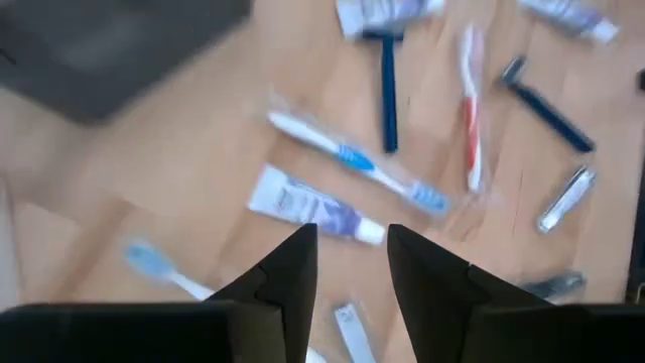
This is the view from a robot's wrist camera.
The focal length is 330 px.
Gripper needs to line up with the white tube at (x=312, y=207). Right or left?
=> Left.
Relative to the line the gripper points along, is the toothbrush at (x=353, y=165) at most 5 cm off? True or false?
=> True.
Is advancing the gripper 6 cm enough to take its fingertips past the toothbrush at (x=353, y=165)? True or false?
=> False.
